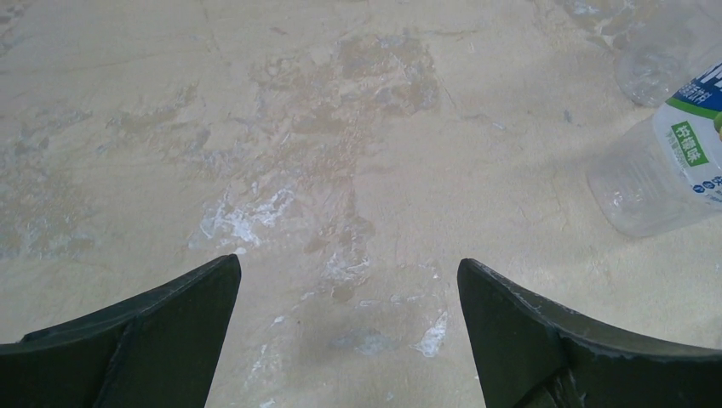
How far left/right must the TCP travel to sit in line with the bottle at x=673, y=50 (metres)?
Looks like 0.254 m right.
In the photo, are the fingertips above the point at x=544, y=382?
Yes.
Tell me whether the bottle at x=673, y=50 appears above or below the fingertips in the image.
In the image, the bottle at x=673, y=50 is above the fingertips.
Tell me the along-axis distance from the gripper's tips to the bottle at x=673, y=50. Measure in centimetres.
It's 20.7 cm.
